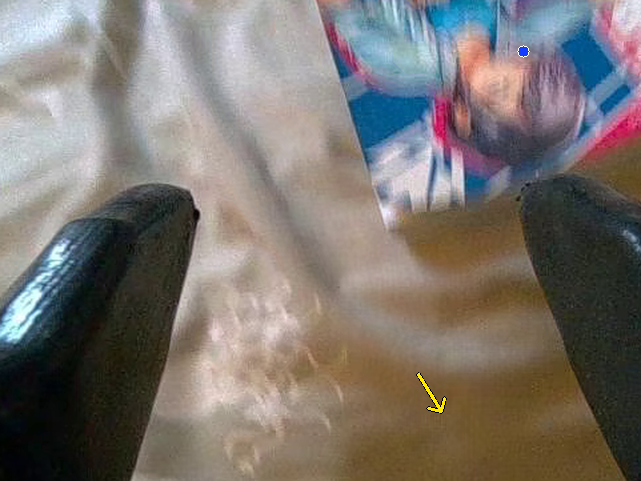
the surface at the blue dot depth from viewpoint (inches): 6.9
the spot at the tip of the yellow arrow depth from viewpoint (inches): 6.0
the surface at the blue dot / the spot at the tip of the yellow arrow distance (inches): 4.8
